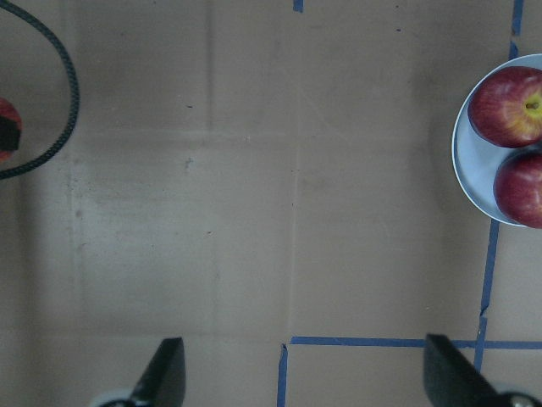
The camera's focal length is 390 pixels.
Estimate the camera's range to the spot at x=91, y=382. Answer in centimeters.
47.3 cm

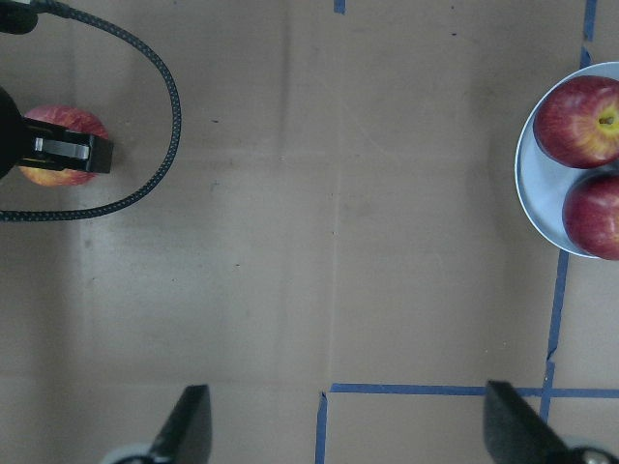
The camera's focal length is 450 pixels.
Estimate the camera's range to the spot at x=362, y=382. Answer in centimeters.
46.7 cm

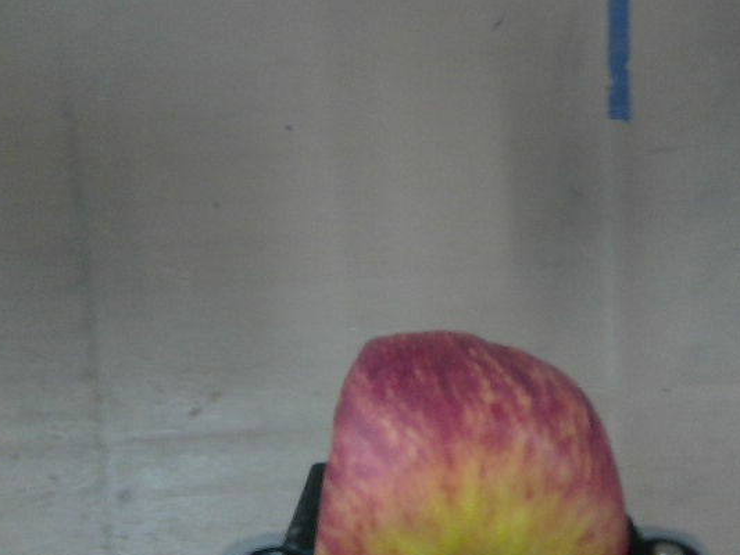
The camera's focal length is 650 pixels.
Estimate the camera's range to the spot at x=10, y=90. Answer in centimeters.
29.3 cm

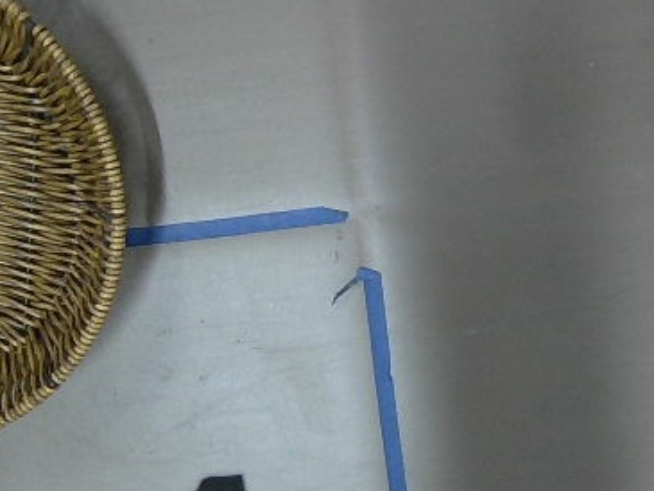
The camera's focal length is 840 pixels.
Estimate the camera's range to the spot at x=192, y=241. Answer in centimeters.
45.7 cm

